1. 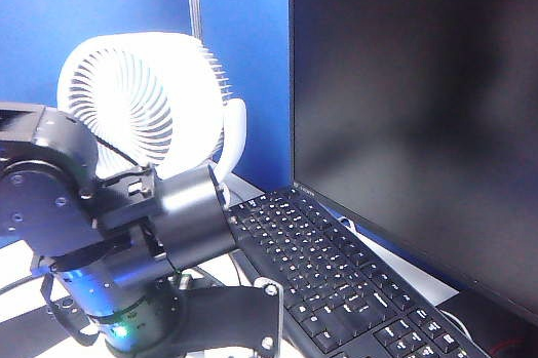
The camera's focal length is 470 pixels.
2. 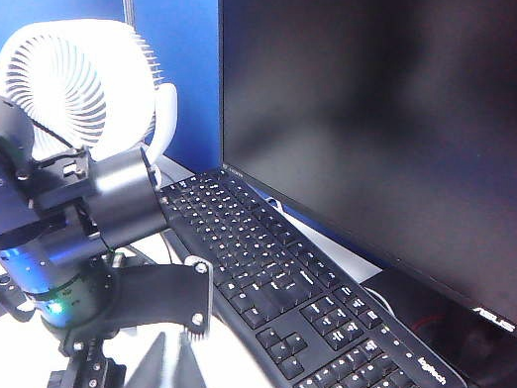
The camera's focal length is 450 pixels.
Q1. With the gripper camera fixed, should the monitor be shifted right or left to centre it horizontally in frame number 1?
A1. left

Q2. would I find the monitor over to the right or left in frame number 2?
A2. right

